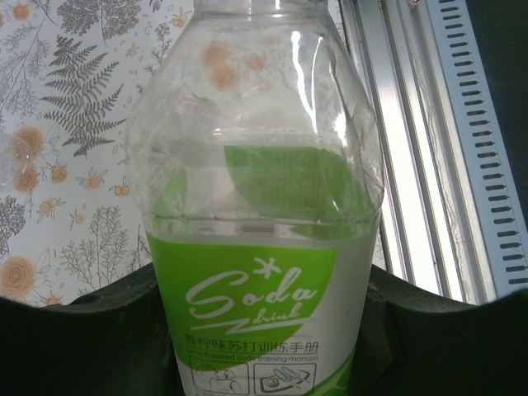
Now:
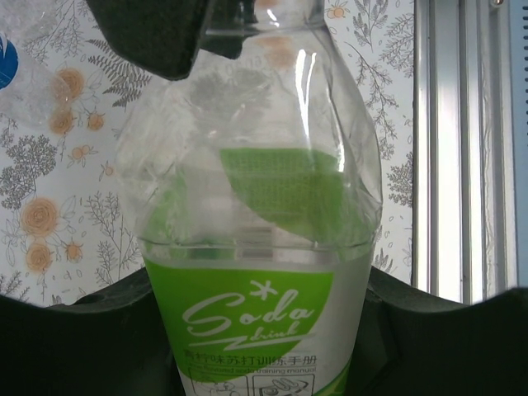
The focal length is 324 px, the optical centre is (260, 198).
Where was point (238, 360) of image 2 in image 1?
moved
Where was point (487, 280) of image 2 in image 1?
[458, 259]
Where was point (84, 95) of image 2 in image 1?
[45, 150]
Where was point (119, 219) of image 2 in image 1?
[95, 265]
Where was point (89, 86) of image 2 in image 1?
[48, 141]
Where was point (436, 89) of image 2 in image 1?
[376, 86]
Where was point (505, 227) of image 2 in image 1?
[465, 204]
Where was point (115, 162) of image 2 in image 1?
[84, 209]
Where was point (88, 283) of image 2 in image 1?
hidden
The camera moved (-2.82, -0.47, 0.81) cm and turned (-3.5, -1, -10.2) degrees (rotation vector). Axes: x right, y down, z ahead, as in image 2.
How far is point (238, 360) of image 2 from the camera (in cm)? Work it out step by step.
In image 1: it moved, so can't triangulate
Depth by eye ≈ 7.2 cm
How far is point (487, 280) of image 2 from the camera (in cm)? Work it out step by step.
In image 1: (458, 259)
Lens distortion: small
Without the rotation = (458, 259) rotated by (3.5, 1, 10.2) degrees = (451, 274)
Disparity in x = 451 - 487 = -36 px
Pixels from centre = 451 - 260 = 191 px
Depth = (focal length × move right - pixels from centre × move ahead) / disparity = (324 × (-2.82) - 191 × 0.81) / (-36) = (-913.68 - 154.71) / (-36) = -1068.39 / (-36) = 29.7 cm
